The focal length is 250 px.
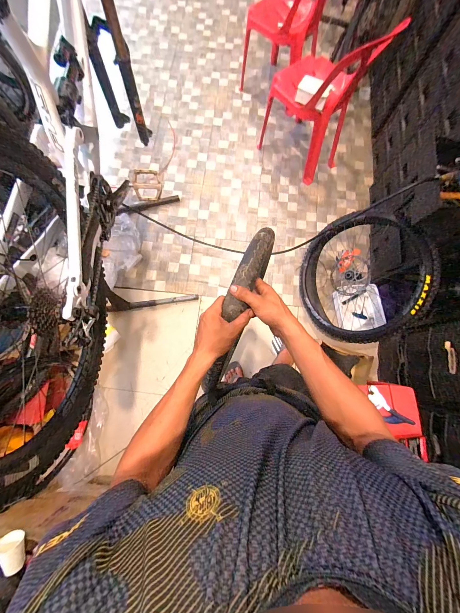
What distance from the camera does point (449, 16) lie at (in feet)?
3.805

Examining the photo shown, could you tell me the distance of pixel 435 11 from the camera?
126.9cm

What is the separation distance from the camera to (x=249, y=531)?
184mm

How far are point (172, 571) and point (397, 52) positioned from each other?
8.202ft

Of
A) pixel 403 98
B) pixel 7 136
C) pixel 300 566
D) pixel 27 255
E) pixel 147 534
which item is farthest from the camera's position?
pixel 403 98

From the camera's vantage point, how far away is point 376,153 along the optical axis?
169.7 centimetres

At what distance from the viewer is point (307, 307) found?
145.8cm

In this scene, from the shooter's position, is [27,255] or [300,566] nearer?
[300,566]

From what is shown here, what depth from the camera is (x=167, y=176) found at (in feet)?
5.568

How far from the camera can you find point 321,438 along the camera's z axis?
0.300 m

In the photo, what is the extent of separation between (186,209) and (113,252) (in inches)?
21.39

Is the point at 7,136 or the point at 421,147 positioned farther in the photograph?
the point at 421,147

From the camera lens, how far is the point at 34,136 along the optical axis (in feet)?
1.983

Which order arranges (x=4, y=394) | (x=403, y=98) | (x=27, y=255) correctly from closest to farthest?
(x=27, y=255), (x=4, y=394), (x=403, y=98)

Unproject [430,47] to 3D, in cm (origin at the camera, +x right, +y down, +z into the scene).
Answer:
(104.6, -135.6, 126.2)

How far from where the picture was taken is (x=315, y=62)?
1370 millimetres

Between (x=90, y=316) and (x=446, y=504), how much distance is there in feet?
2.128

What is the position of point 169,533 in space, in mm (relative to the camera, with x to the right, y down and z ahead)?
(-47, 177, 194)

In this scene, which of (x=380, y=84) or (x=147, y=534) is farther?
(x=380, y=84)

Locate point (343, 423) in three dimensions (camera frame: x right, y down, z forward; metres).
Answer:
(0.190, 0.194, 0.413)

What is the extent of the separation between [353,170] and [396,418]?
5.193 feet

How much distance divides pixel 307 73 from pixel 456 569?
1889 millimetres

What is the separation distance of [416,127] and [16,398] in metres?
2.386
